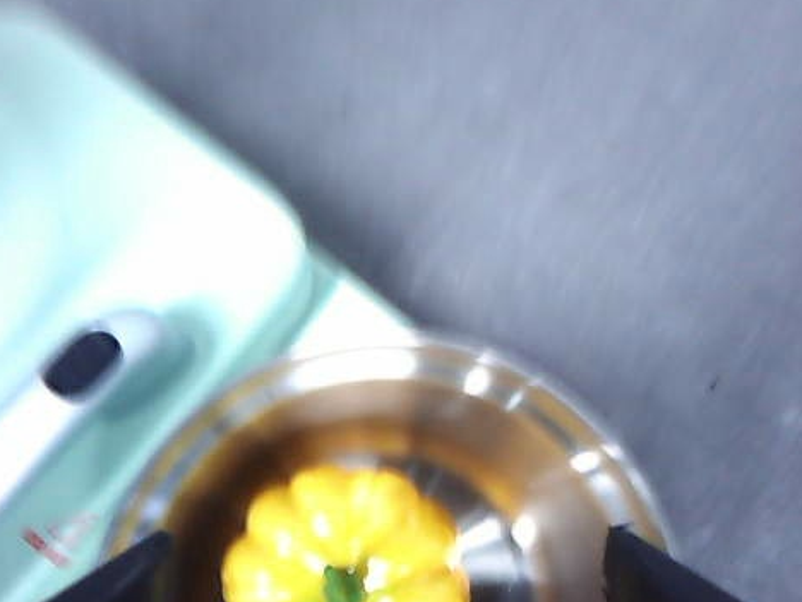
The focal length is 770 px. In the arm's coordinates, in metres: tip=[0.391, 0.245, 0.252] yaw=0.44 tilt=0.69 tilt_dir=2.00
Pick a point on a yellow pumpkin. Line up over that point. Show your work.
Yellow pumpkin: pixel (343, 594)
Where the gripper would land: (382, 588)
Offset right in the picture ≈ -0.011 m
Offset up in the picture ≈ -0.002 m
Picture right, in the arm's axes = (cos(yaw), sin(yaw)) = (cos(0.44), sin(0.44)) = (0.905, 0.426)
Picture up, in the arm's axes = (-sin(yaw), cos(yaw)) = (-0.426, 0.905)
Move = offset right * picture right + offset up * picture up = -0.011 * (0.905, 0.426) + (-0.002) * (-0.426, 0.905) = (-0.009, -0.006) m
New position = tip + move = (0.391, 0.245) + (-0.009, -0.006) = (0.382, 0.239) m
Length of the move = sqrt((-0.009)^2 + (-0.006)^2) = 0.011 m
Lined up to begin with (within 0.02 m)? 0.011 < 0.02, so yes
